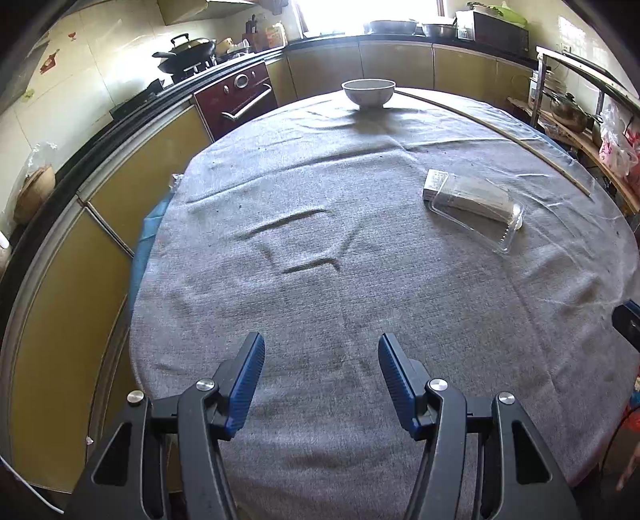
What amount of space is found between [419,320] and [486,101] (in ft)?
5.443

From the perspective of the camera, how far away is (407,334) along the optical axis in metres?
0.175

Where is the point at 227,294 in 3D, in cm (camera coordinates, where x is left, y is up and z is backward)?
(9.0, -1.8, -22.7)

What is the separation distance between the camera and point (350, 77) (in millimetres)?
1095

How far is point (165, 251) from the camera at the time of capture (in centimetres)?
28.1

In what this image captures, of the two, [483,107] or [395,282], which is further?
[483,107]

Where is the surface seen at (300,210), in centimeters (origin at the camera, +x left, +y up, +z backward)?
(2.2, 7.4, -27.4)

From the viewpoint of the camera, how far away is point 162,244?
0.290m

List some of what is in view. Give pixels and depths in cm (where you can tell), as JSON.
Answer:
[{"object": "grey cloth", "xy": [360, 208], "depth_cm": 25.9}, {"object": "small carton", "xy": [435, 182], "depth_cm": 24.2}, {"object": "clear plastic box", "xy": [478, 211]}, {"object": "white bowl", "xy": [368, 92], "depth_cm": 38.5}, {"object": "long thin stick", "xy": [501, 132], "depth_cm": 33.0}, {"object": "tabletop", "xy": [320, 303], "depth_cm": 20.3}]

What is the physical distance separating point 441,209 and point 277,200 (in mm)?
194

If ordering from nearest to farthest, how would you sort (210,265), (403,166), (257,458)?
(257,458), (210,265), (403,166)

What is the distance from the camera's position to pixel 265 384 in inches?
6.78

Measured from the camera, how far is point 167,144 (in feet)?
1.457

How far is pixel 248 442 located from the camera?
146mm

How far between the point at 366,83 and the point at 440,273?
500 mm

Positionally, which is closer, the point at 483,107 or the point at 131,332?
the point at 131,332

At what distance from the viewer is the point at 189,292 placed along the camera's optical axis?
0.778 feet

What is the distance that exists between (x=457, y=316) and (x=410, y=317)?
4.0 cm
